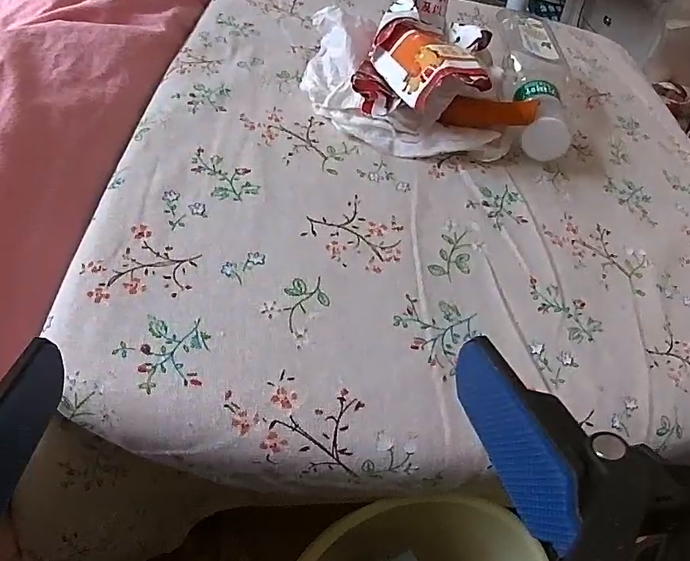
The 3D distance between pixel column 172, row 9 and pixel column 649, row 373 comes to 0.474 m.
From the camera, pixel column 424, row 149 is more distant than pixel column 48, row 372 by 0.224 m.
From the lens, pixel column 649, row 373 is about 0.240 m away.
